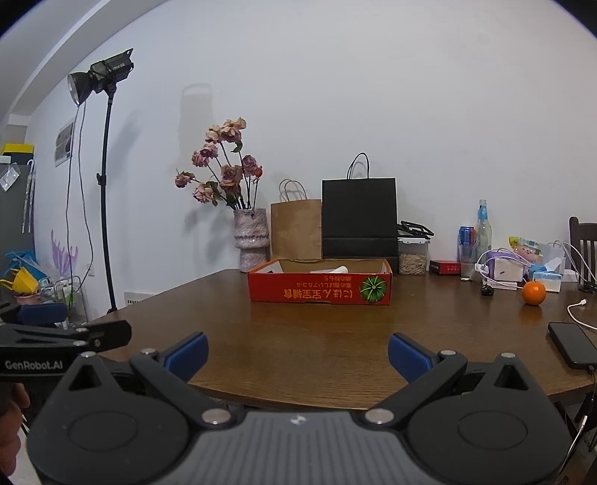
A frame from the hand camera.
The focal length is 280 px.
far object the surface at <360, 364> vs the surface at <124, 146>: surface at <124, 146>
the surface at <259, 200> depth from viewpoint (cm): 109
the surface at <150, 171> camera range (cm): 122
